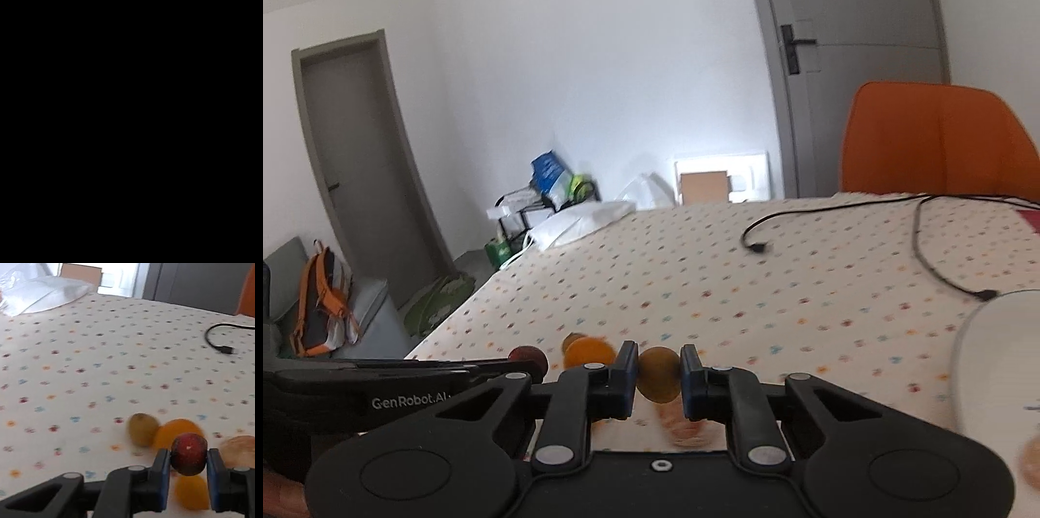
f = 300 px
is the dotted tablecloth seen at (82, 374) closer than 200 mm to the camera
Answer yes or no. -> No
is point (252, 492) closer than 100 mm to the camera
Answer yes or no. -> Yes
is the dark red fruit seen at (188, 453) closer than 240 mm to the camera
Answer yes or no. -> Yes
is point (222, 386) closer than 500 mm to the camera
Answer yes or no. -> Yes
